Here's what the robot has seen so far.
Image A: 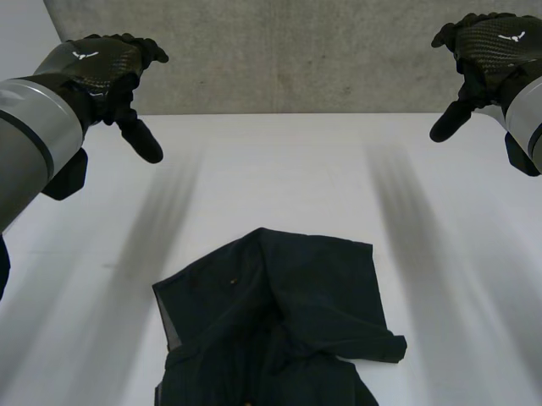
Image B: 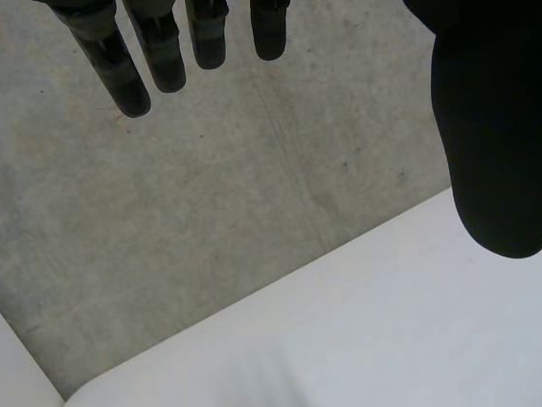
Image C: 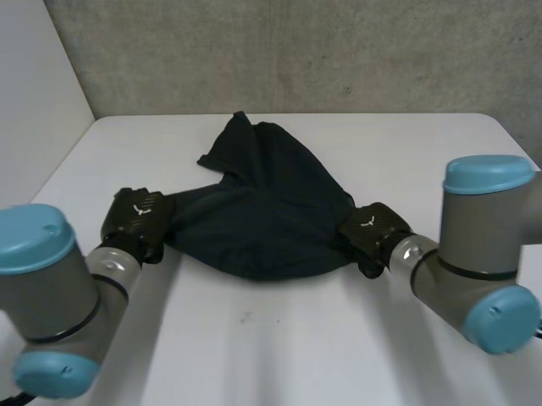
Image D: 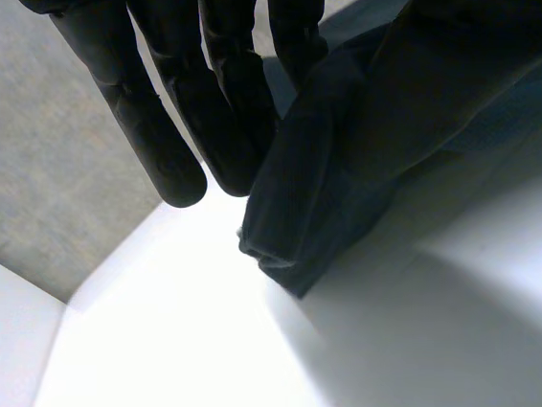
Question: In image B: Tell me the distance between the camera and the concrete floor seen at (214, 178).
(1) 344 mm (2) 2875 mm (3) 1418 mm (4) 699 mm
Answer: (4) 699 mm

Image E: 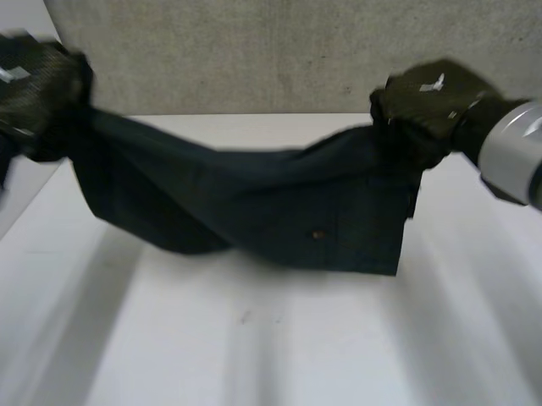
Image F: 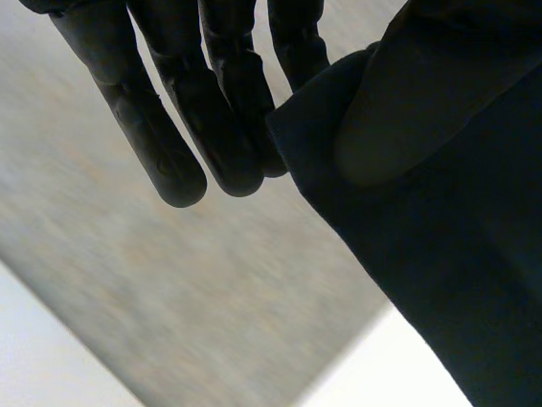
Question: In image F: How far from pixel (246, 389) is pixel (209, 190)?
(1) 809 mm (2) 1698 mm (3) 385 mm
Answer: (3) 385 mm

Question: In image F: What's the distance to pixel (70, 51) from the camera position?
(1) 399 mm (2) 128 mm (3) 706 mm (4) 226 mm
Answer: (3) 706 mm

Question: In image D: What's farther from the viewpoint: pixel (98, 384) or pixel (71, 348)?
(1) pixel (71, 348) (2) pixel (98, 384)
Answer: (1) pixel (71, 348)

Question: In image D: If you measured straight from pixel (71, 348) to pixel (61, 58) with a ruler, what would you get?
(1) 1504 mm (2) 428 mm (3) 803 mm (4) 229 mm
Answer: (2) 428 mm

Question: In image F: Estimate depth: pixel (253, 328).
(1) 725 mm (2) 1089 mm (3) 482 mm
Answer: (1) 725 mm

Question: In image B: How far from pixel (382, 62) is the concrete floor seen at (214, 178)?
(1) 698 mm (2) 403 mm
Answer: (2) 403 mm

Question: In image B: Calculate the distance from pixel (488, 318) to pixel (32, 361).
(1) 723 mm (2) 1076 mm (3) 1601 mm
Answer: (1) 723 mm

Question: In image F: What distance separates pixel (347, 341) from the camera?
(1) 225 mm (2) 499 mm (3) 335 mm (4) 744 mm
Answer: (4) 744 mm

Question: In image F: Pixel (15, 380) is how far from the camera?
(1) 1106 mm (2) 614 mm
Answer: (2) 614 mm

